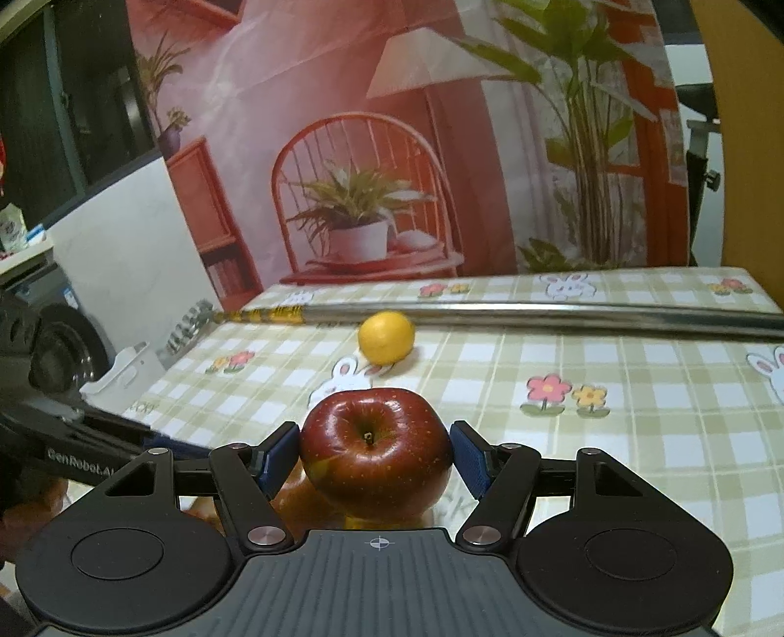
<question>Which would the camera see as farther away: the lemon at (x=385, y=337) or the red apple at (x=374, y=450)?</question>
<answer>The lemon</answer>
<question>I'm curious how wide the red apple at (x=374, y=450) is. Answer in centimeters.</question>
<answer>5.5 cm</answer>
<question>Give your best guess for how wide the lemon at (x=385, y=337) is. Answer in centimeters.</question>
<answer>5.9 cm</answer>
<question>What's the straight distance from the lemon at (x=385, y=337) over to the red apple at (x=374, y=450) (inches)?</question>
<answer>10.2 in</answer>
